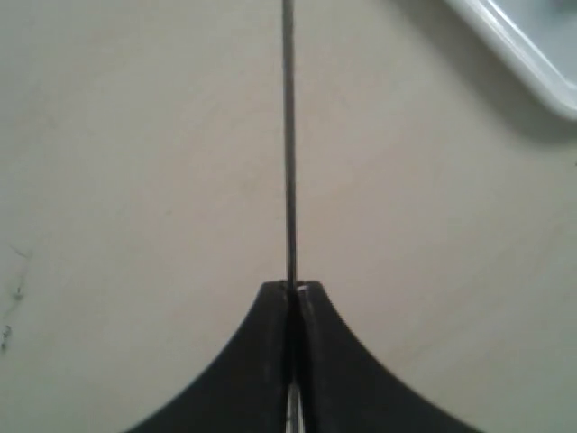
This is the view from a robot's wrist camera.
nearer to lens (pixel 193,406 / pixel 41,400)	pixel 193,406
pixel 179,333 z-depth (centimetres)	23
camera depth of pixel 352,121 (centimetres)	22
d(pixel 179,333, pixel 41,400) (centimetres)	8
